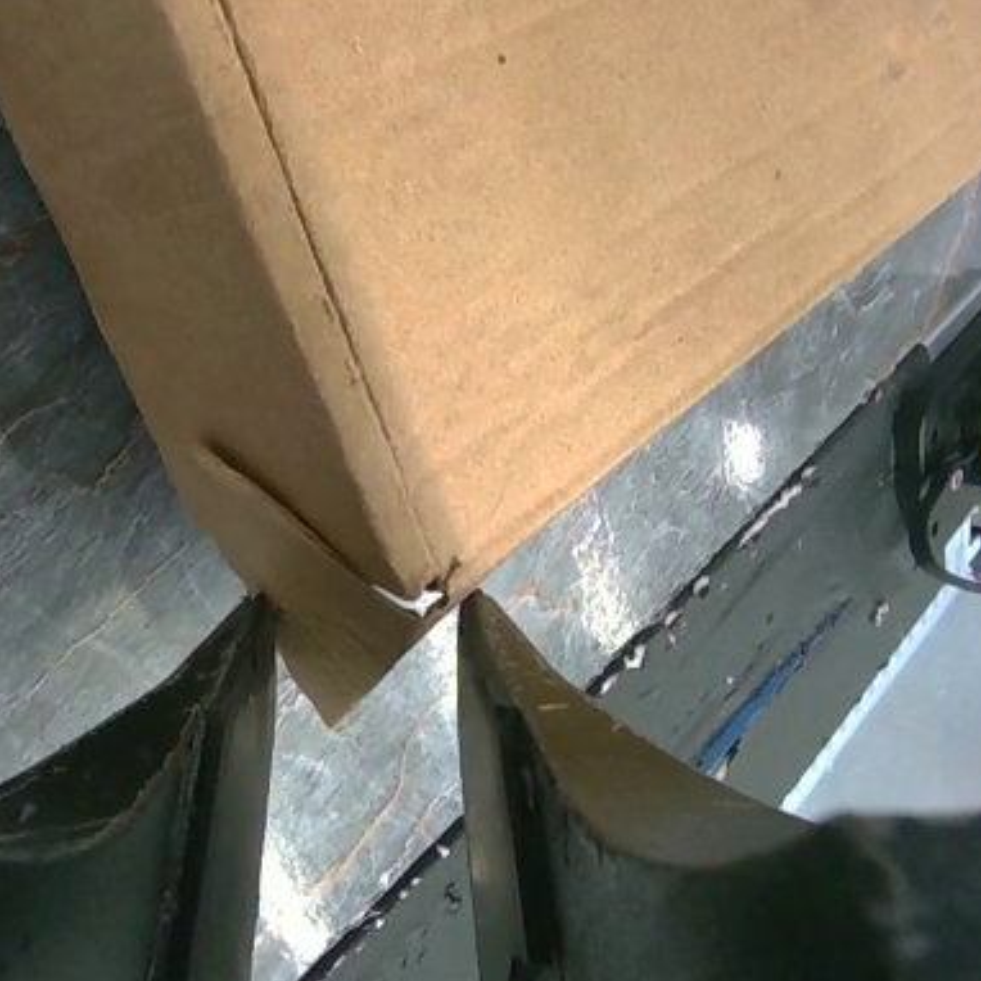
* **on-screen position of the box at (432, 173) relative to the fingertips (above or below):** above
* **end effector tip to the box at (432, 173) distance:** 7 cm
